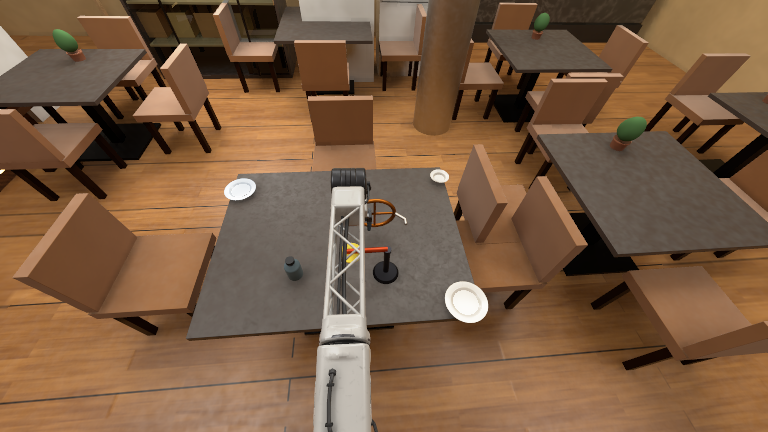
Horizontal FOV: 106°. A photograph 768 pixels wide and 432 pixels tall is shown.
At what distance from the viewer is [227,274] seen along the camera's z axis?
1420 millimetres

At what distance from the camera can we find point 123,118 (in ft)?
11.092

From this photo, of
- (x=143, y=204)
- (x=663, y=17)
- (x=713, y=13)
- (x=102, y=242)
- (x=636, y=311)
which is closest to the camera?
(x=102, y=242)

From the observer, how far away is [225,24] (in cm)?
327.0

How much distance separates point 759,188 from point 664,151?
0.820 metres

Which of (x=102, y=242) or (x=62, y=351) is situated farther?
(x=62, y=351)

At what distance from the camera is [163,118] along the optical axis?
8.806ft

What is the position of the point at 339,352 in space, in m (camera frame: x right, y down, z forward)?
(-0.075, 0.230, 0.494)

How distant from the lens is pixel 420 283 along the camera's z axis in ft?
4.672

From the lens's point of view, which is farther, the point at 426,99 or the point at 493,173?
the point at 426,99

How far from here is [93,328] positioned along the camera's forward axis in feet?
6.387

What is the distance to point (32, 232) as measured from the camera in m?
2.391

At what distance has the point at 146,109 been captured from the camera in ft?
8.871

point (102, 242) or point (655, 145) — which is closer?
point (102, 242)

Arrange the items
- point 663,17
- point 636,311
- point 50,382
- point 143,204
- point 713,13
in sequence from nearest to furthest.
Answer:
point 50,382, point 636,311, point 143,204, point 713,13, point 663,17

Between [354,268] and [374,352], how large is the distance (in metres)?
0.779

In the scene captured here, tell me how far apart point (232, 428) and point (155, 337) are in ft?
2.668

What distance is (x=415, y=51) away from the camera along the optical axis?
366.0 cm

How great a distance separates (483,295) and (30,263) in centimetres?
201.4

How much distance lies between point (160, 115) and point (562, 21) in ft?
19.740

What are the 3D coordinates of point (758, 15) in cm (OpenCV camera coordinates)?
(479.8, -256.9, 374.8)

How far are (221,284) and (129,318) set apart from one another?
850 mm

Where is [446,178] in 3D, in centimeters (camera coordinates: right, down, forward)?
(39.6, -23.7, 185.3)
